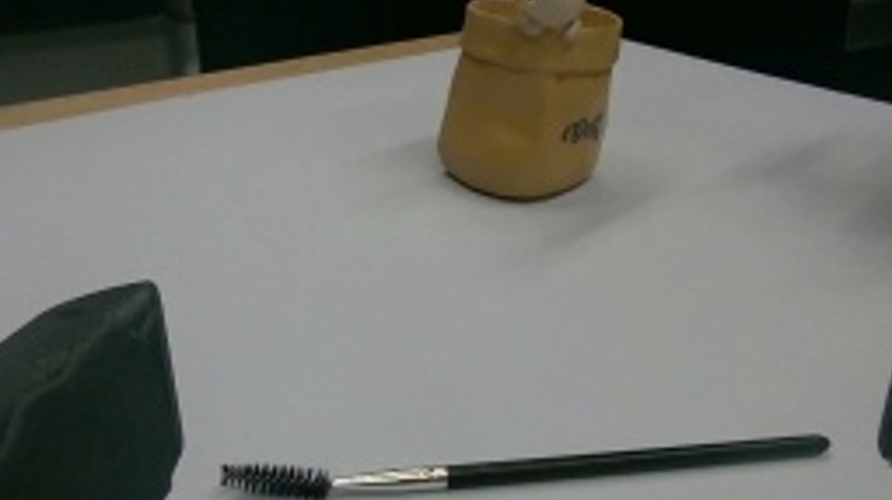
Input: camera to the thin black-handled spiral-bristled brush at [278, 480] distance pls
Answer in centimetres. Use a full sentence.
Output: The camera is separated from the thin black-handled spiral-bristled brush at [278, 480] by 19.1 centimetres.
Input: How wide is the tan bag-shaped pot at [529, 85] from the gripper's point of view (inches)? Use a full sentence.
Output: The true width of the tan bag-shaped pot at [529, 85] is 3.0 inches.
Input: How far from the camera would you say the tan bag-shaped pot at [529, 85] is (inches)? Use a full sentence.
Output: Relative to the camera, the tan bag-shaped pot at [529, 85] sits at a depth of 13.1 inches.
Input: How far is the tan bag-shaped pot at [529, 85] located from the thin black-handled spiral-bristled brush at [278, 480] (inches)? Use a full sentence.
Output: The 3D distance between the tan bag-shaped pot at [529, 85] and the thin black-handled spiral-bristled brush at [278, 480] comes to 8.6 inches.
